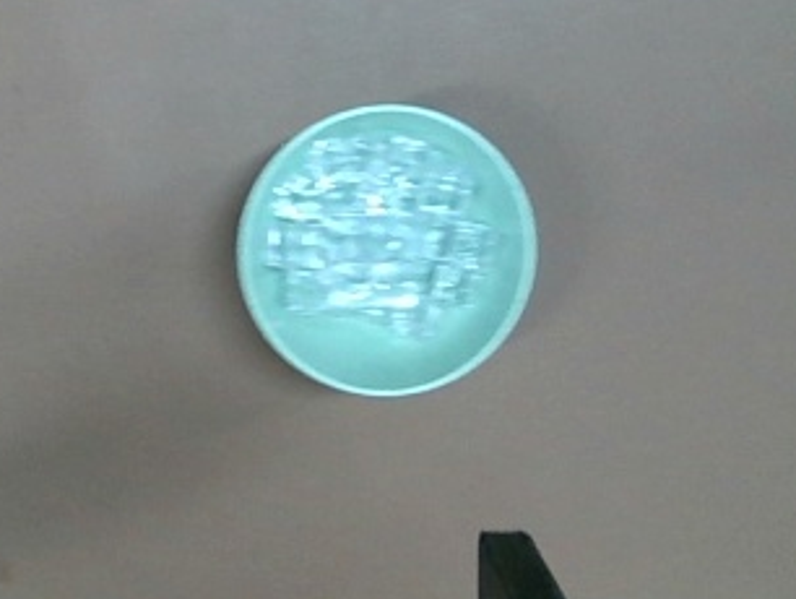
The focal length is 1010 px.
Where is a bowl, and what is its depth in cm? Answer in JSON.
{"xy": [388, 339], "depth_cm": 49.4}
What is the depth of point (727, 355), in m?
0.52
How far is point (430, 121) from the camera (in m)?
0.47
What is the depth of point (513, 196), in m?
0.47
